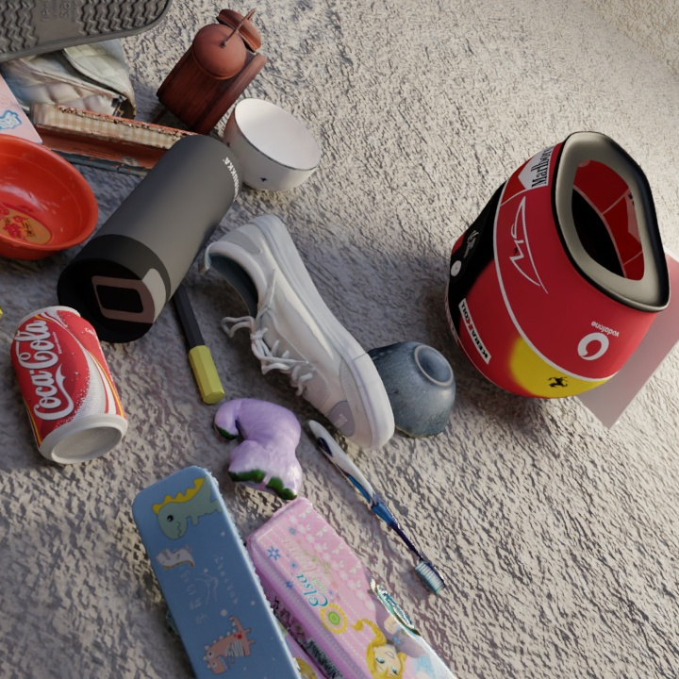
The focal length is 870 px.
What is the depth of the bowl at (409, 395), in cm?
87.4
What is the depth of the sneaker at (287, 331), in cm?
78.6
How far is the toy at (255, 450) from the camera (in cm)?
71.3
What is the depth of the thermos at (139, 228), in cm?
77.8
